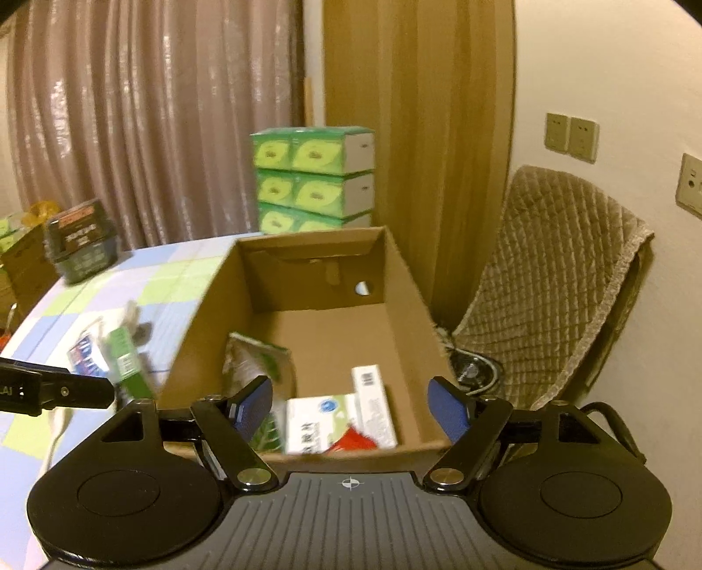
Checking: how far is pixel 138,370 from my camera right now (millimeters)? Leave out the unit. 331
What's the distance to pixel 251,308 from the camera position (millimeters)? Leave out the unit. 488
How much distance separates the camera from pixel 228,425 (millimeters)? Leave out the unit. 75
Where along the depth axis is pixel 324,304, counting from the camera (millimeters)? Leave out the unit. 502
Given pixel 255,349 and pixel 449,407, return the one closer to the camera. pixel 449,407
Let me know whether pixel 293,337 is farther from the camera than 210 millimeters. yep
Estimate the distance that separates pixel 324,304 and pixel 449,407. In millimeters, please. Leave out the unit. 408
